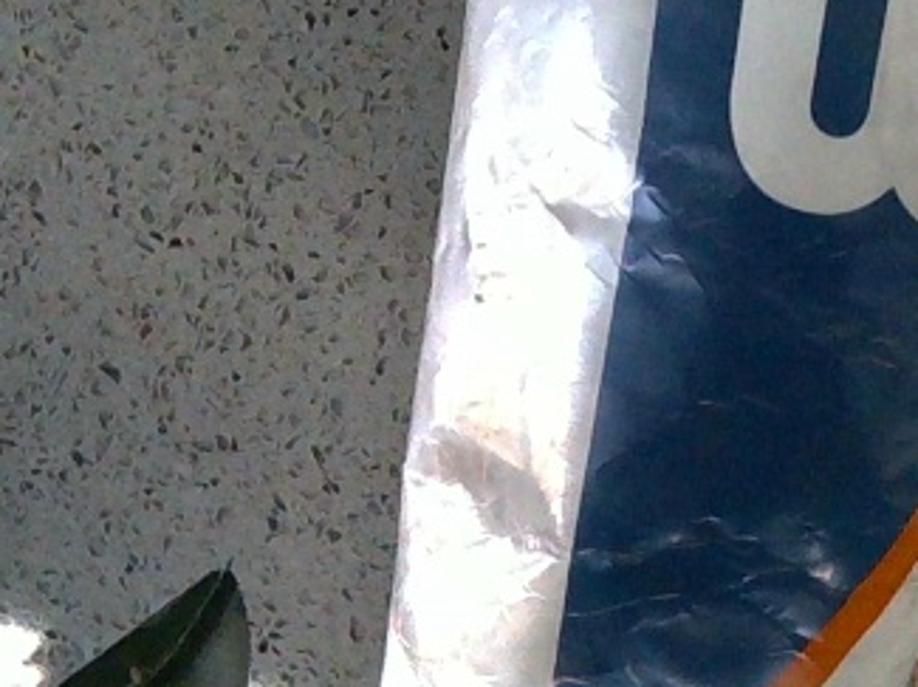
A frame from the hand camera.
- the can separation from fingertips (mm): 22
